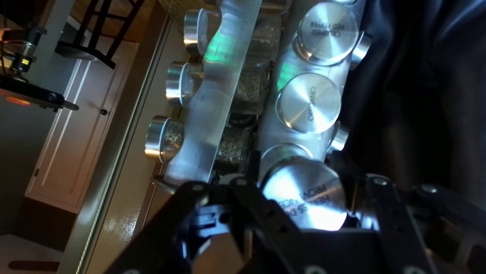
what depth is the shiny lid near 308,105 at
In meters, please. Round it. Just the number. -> 0.19
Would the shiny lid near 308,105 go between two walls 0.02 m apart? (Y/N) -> N
